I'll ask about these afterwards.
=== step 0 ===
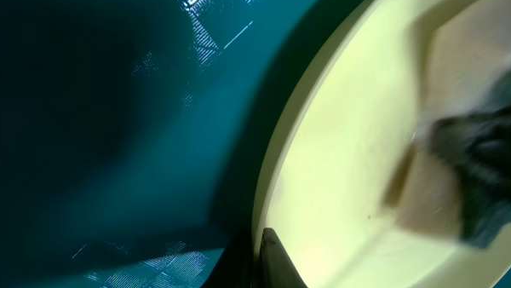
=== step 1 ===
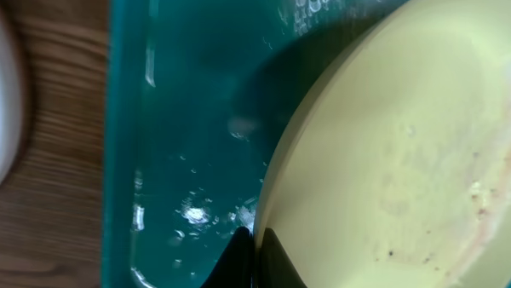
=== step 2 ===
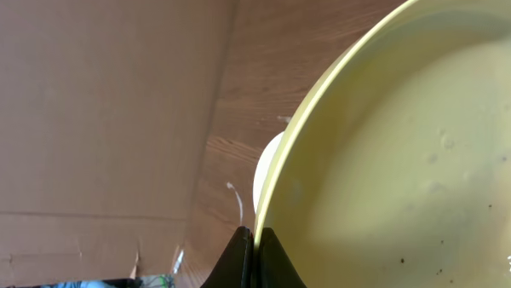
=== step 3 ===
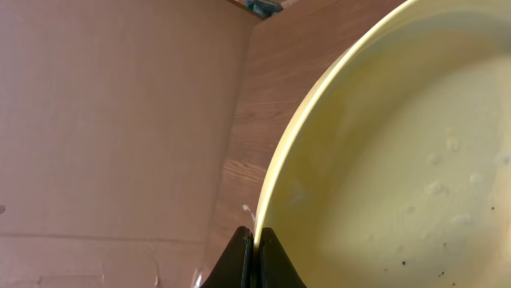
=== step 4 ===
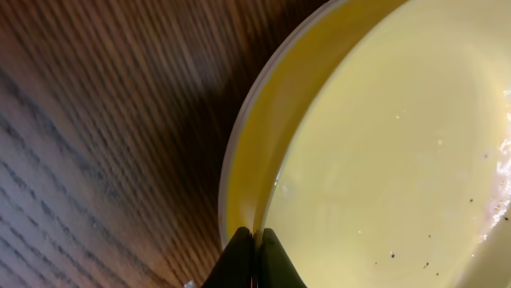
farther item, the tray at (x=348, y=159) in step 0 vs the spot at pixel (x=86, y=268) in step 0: the tray at (x=348, y=159) in step 0
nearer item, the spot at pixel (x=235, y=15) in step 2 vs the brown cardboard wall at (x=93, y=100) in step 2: the brown cardboard wall at (x=93, y=100) in step 2
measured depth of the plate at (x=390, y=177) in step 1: 4.6 inches
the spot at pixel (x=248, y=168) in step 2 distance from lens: 21.9 inches
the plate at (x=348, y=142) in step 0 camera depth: 3.9 inches
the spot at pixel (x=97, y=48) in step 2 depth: 22.0 inches
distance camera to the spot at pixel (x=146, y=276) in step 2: 26.6 inches
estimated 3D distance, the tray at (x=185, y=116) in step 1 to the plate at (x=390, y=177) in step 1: 4.5 inches
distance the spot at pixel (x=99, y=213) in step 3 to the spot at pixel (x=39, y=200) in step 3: 4.4 inches
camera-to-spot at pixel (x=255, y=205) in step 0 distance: 3.8 inches
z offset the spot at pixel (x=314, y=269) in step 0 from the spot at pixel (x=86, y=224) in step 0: 1.5 inches
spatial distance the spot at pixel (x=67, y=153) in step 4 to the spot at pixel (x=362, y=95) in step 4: 4.6 inches
